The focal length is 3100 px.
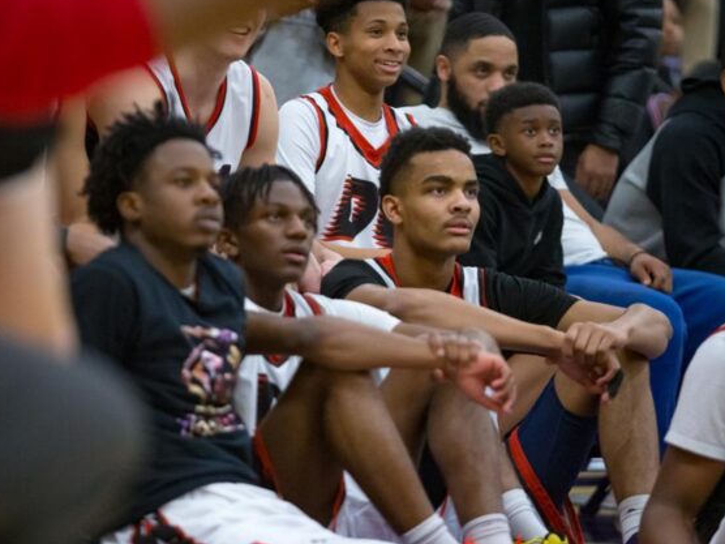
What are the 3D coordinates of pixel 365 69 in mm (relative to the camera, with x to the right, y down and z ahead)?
(10, -647, 9932)

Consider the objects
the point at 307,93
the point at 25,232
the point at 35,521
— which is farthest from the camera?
the point at 307,93

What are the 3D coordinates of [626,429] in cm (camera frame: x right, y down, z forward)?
(73, 44, 861)

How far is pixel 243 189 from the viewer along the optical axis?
7585 mm

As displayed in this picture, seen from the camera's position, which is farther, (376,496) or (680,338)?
(680,338)

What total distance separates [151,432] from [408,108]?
179 inches

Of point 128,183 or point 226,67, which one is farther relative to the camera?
point 226,67

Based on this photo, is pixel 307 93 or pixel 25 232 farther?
pixel 307 93

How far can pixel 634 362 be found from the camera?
866 cm

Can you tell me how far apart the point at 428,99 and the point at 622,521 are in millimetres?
3228

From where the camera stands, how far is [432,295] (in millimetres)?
8096

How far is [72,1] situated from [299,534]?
359 cm

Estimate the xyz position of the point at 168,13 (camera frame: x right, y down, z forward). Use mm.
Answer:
(-184, -246, 2951)

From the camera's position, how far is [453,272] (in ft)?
28.5

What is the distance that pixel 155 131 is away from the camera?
6.83 meters

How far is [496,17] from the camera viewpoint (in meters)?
11.5

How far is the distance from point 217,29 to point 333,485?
14.7 ft

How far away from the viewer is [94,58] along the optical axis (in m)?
2.91

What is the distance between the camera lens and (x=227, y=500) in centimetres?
640

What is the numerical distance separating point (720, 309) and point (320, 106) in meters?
1.59

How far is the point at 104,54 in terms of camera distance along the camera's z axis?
2915 mm

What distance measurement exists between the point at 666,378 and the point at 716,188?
6.08ft

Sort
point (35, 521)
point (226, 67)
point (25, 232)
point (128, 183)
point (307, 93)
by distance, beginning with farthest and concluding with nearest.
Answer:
point (307, 93), point (226, 67), point (128, 183), point (25, 232), point (35, 521)
